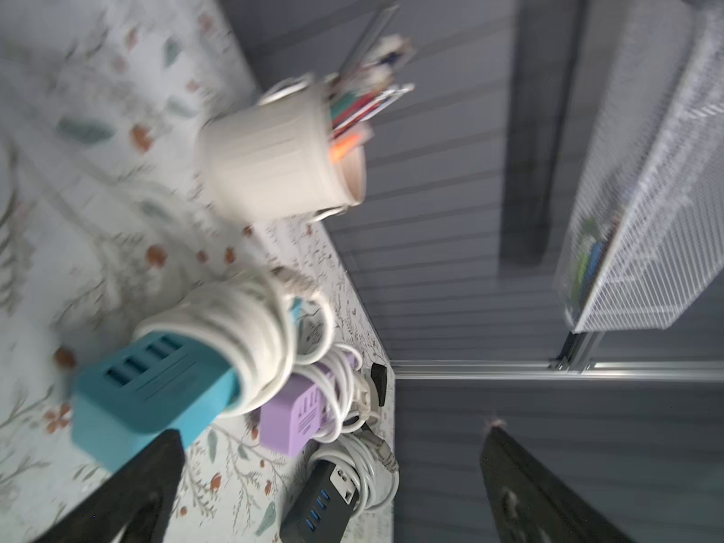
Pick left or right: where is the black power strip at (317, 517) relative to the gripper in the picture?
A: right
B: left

B: left

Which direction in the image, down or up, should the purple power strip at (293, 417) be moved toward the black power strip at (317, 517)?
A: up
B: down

B: down

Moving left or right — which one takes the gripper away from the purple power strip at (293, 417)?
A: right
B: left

A: right

